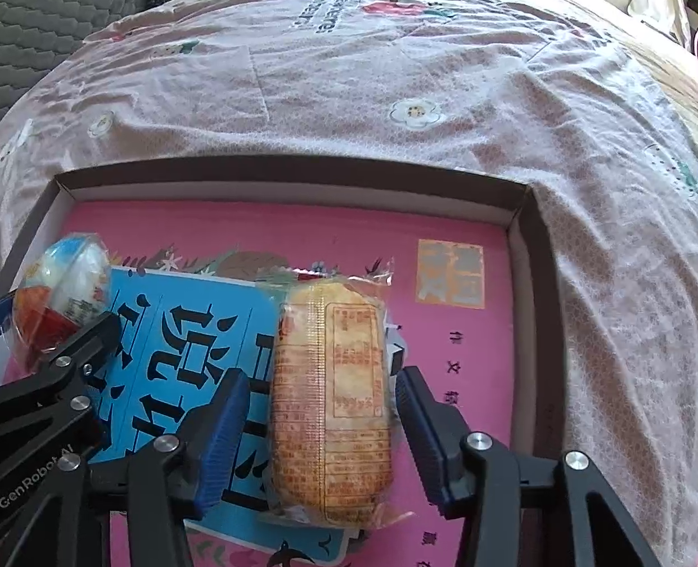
- Work out how far the surface at (304, 206) is from the camera's viewpoint. [meters]
- 0.176 metres.
- Is it the case that the surface at (351, 335) is closer to the camera than the surface at (519, 184)? (Y/N)
- Y.
- Okay, the surface at (319, 286) versus the surface at (492, 257): which one's closer to the camera?
- The surface at (319, 286).
